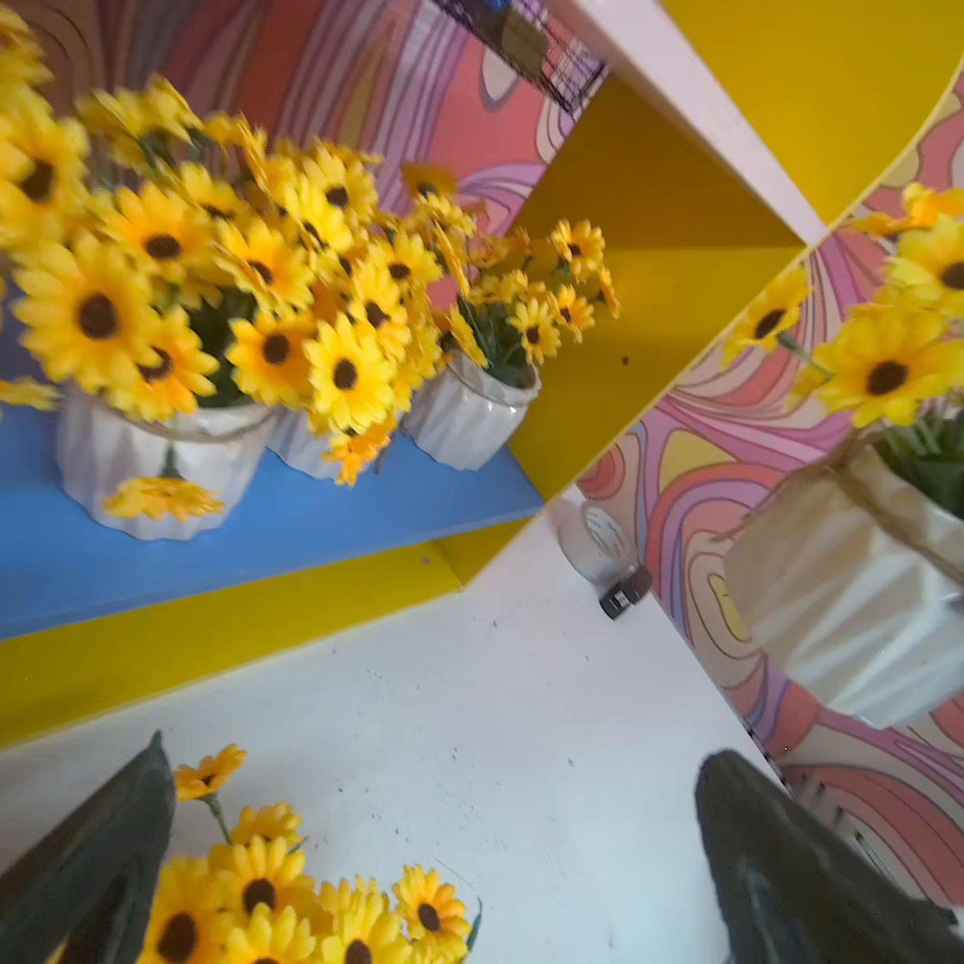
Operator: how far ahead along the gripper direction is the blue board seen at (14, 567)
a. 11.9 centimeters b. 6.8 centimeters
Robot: a
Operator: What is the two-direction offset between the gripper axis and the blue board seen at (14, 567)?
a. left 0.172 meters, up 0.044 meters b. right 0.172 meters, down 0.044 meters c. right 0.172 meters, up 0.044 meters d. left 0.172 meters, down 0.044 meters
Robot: d
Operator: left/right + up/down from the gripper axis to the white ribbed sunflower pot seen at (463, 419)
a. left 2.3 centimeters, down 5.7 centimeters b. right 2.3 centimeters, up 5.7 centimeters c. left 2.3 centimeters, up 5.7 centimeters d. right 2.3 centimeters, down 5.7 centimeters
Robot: d
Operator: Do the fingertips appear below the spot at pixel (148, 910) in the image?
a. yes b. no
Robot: b
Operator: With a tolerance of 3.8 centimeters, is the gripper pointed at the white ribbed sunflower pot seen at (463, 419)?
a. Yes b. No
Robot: b
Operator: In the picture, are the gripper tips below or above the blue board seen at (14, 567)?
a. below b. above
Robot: a
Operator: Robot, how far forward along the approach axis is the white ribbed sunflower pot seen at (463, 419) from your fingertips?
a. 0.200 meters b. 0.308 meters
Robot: b
